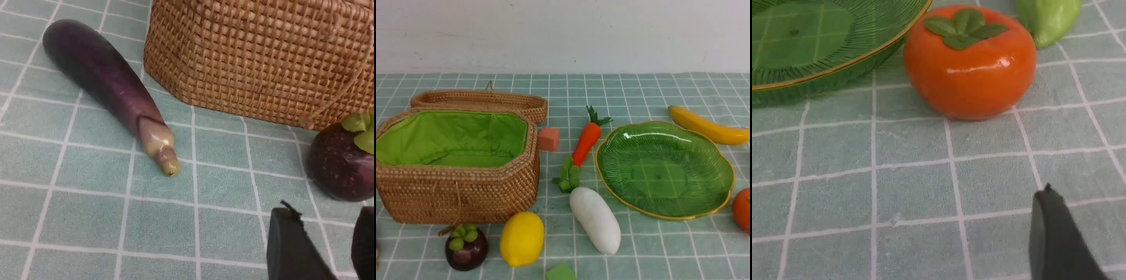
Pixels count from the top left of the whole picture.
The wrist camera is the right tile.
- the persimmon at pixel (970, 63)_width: 8.4 centimetres
